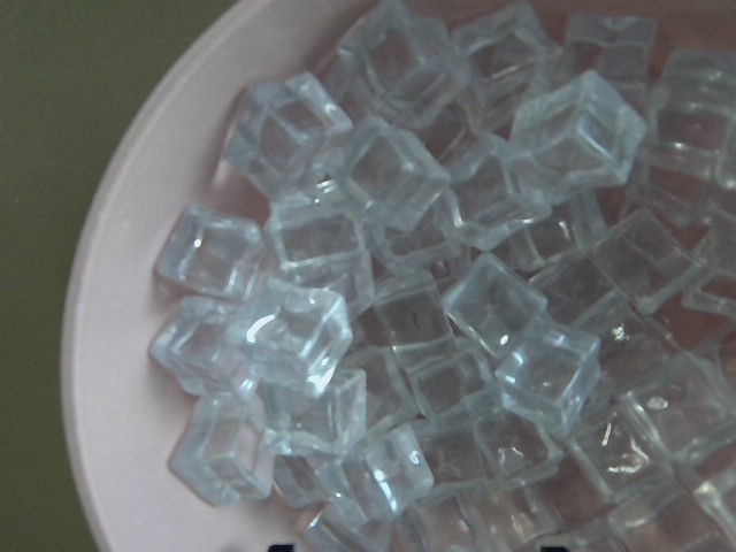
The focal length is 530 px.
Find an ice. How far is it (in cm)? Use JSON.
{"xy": [211, 255], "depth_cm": 13.9}
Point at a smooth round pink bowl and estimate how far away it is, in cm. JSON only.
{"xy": [127, 413], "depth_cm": 12.7}
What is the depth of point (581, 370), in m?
0.15
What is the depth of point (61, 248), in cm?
20.9
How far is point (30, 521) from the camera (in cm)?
21.9
